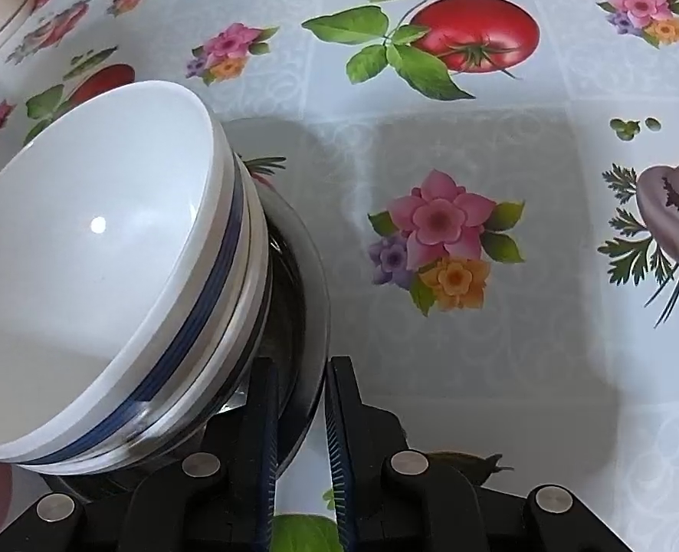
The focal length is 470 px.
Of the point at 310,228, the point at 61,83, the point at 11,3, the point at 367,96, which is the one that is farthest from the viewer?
the point at 11,3

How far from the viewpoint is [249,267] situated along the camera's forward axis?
4.13 inches

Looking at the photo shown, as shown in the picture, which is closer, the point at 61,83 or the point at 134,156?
the point at 134,156

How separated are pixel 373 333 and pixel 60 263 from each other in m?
0.111

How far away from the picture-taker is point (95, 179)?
136mm

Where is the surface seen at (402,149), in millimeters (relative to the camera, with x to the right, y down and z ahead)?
(27, -52, 192)

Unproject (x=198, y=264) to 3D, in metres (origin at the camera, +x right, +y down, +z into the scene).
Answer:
(-0.026, -0.002, 0.085)

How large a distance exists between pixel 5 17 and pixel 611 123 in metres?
0.611

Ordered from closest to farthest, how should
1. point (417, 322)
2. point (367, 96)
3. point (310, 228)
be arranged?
point (417, 322) < point (310, 228) < point (367, 96)

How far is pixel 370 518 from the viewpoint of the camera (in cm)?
7.1

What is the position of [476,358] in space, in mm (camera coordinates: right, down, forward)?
(46, 28, 151)

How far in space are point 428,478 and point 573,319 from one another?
9.9 cm

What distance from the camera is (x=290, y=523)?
0.143 meters

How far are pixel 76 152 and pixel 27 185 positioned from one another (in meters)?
0.023

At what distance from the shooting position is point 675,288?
13.9 cm

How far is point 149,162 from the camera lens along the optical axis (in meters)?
0.130

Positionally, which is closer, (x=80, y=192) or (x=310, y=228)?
(x=80, y=192)

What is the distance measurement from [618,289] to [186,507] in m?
0.150

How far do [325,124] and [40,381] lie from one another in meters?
0.160

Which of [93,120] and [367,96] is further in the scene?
[367,96]

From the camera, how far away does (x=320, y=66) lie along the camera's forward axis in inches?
8.90

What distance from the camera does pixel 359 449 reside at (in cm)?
8.4

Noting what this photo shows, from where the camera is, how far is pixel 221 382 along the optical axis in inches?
4.07
